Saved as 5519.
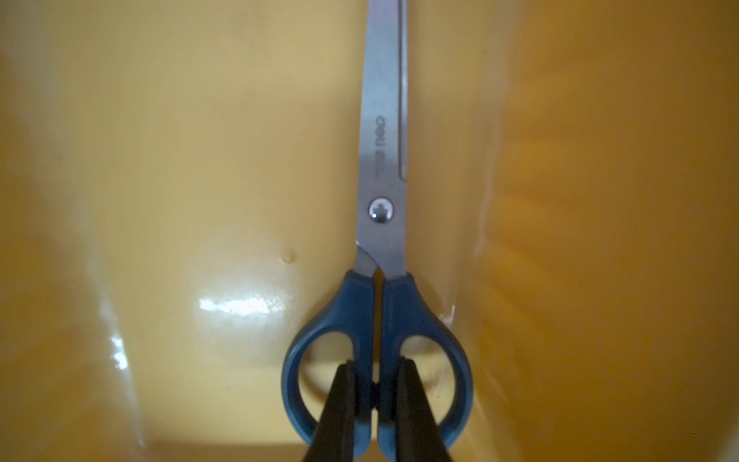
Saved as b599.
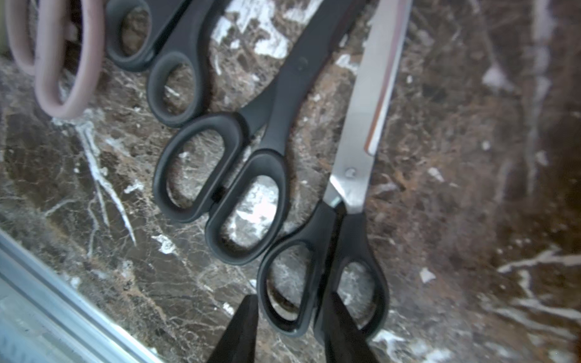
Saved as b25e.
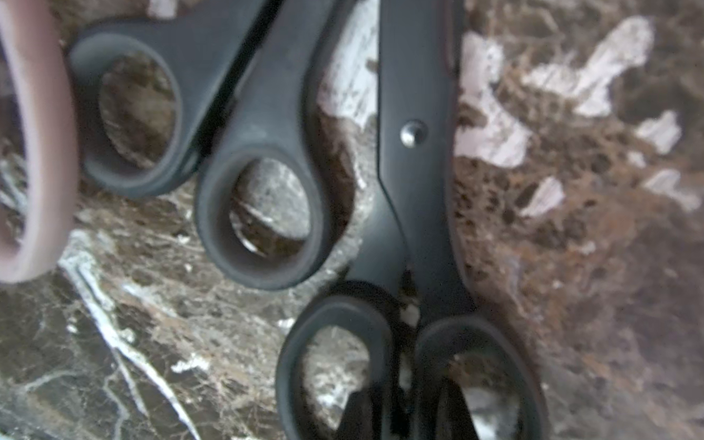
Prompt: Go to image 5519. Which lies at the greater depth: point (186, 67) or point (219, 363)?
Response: point (219, 363)

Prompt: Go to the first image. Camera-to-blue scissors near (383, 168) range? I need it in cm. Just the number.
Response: 7.7

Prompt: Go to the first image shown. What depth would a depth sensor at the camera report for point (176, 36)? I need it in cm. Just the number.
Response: 7.3

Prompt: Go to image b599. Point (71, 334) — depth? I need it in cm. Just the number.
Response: 17.2

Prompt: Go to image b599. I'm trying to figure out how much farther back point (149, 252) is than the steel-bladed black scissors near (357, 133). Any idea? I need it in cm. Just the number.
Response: 4.4

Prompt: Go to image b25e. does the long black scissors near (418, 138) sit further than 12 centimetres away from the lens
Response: No.

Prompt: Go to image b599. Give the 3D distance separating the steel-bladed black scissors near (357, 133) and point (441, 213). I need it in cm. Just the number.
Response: 5.2

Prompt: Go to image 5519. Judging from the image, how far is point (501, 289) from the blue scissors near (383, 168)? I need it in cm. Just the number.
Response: 5.3

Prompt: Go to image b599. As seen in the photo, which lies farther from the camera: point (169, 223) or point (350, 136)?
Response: point (169, 223)

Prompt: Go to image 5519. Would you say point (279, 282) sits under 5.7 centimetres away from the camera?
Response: No.

